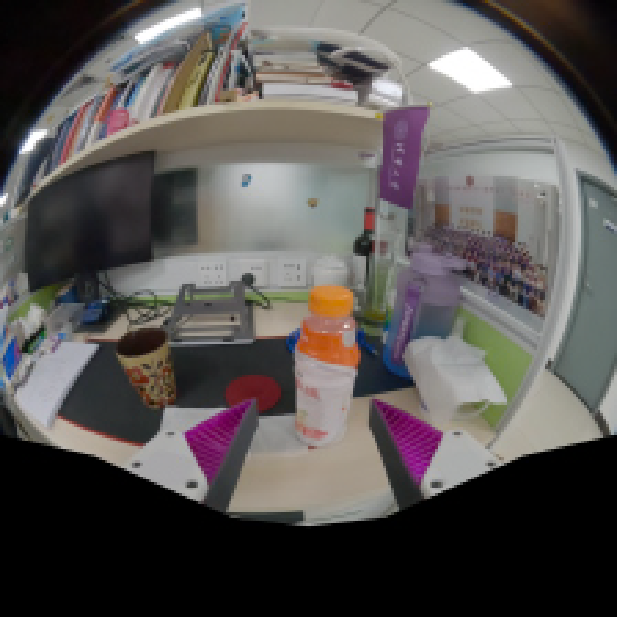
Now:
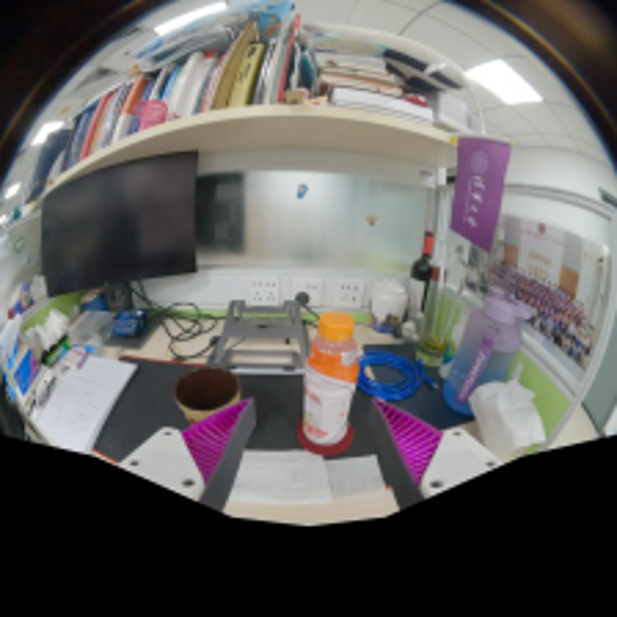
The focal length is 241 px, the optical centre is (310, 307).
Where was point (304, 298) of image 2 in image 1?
[249, 279]
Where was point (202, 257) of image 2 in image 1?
[158, 246]
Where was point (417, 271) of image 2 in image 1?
[359, 246]
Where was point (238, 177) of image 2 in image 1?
[191, 173]
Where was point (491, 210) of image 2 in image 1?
[410, 171]
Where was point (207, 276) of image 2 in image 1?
[163, 265]
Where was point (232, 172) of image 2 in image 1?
[185, 168]
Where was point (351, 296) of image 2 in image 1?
[295, 275]
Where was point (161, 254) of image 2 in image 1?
[122, 245]
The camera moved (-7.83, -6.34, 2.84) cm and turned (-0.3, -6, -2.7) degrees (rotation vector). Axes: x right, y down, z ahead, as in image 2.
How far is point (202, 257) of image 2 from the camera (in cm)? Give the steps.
Same point in image 1: (158, 246)
Lens distortion: too large to triangulate
Estimated depth ≈ 62.0 cm
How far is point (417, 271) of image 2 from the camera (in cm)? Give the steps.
Same point in image 1: (359, 246)
Lens distortion: too large to triangulate
Estimated depth ≈ 59.1 cm
